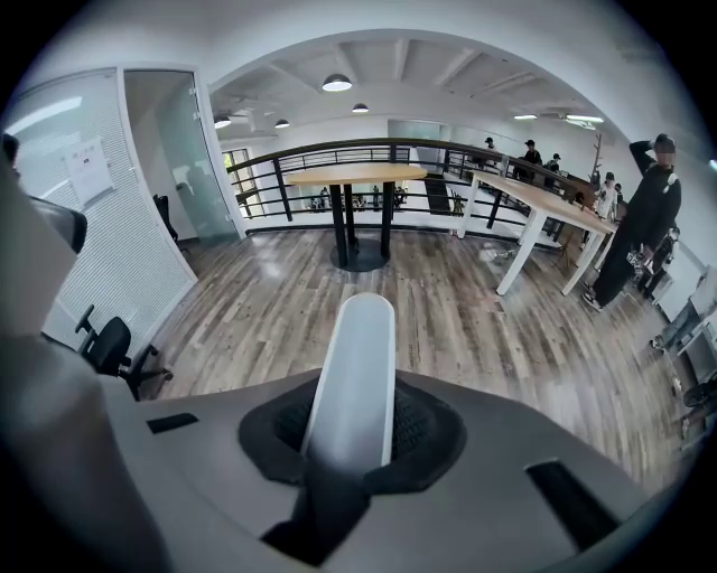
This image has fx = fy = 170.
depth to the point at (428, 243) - 1.66 m
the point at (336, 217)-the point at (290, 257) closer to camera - the point at (336, 217)
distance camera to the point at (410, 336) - 0.93 m
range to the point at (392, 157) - 1.47 m
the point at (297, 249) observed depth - 1.72 m
